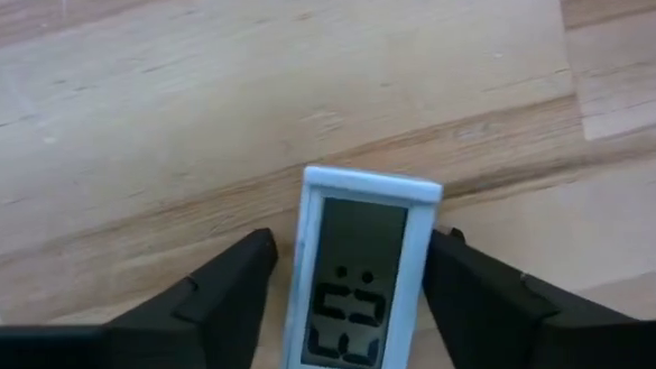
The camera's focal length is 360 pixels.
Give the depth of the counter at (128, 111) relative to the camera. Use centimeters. 10.6 centimeters
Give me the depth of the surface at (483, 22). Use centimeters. 10.5 centimeters
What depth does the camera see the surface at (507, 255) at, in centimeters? 11.3 centimeters
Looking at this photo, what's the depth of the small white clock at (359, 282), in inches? 3.9 inches
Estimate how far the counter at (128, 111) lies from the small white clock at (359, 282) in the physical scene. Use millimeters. 83 millimeters
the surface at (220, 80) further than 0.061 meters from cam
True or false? True
